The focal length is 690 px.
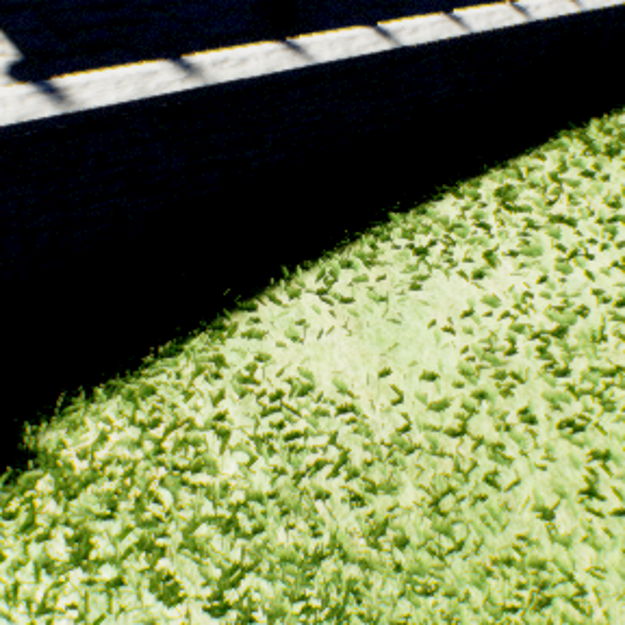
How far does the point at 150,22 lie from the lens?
6143 millimetres

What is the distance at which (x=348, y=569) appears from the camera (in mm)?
3423

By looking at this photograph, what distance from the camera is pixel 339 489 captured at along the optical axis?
3.67m

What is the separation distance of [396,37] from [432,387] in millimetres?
2507

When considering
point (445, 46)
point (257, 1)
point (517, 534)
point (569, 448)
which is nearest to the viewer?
point (517, 534)

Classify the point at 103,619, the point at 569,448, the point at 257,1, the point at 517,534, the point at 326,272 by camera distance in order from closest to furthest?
the point at 103,619 → the point at 517,534 → the point at 569,448 → the point at 326,272 → the point at 257,1

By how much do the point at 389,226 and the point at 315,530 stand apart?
2.32 meters

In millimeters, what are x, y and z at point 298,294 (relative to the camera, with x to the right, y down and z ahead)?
(-84, -142, 4426)

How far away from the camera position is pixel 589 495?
371 centimetres

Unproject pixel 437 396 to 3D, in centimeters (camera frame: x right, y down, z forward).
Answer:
(73, 46, 410)

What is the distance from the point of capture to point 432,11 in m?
7.52

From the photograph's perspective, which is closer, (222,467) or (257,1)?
(222,467)

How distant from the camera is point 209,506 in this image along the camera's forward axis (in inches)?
140

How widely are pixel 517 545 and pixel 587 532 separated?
16.7 inches

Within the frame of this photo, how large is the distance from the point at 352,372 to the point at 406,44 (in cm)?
243

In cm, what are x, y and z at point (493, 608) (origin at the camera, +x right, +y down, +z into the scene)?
(83, 133, 331)

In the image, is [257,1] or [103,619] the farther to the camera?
[257,1]

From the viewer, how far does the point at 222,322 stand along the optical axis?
13.8 ft

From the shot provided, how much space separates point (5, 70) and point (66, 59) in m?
0.49

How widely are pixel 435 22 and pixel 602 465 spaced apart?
332cm

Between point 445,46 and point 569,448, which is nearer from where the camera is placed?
point 569,448

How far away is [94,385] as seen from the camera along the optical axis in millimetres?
3892

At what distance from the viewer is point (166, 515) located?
350 cm
